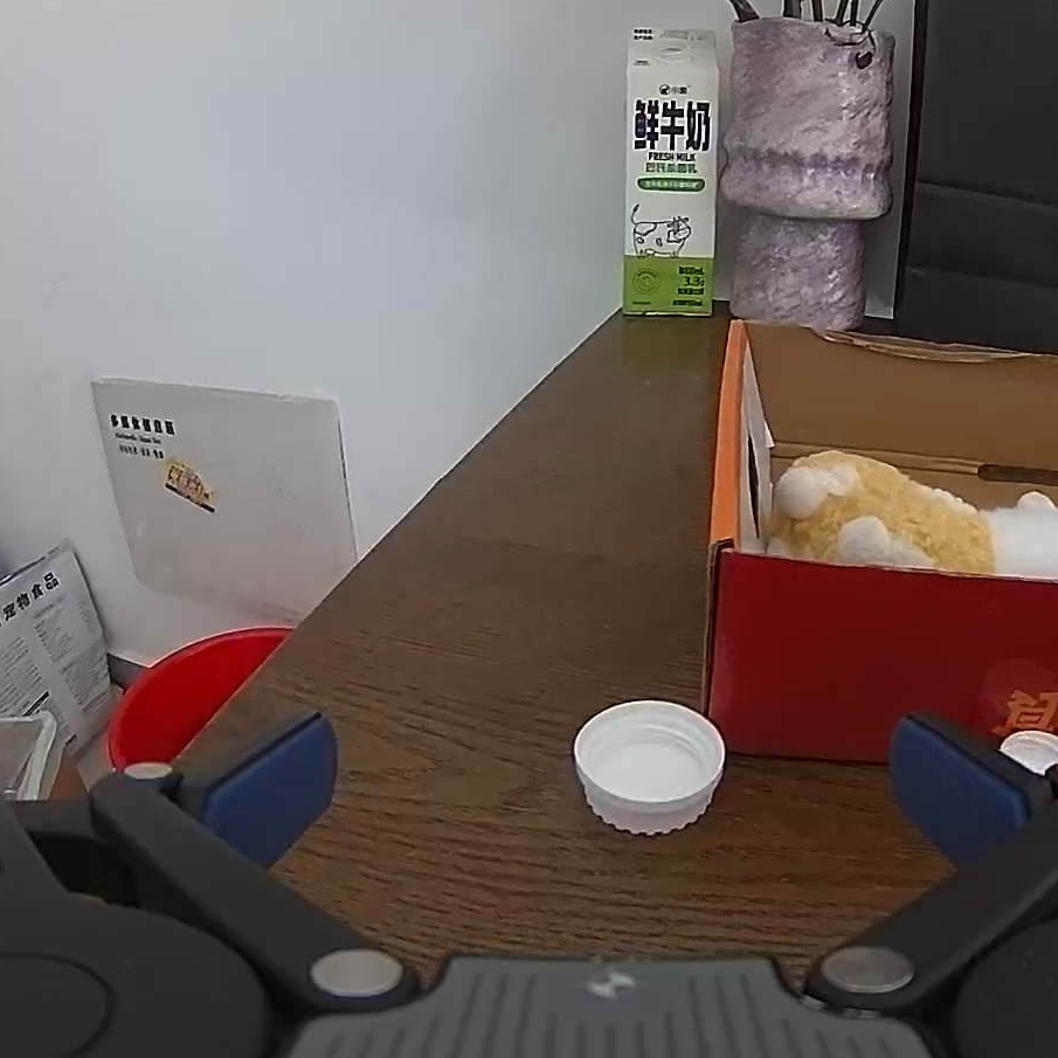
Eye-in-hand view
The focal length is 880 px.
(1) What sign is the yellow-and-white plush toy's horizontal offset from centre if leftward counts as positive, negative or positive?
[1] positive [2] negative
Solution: [2] negative
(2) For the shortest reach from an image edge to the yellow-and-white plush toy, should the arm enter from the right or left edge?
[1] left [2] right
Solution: [2] right
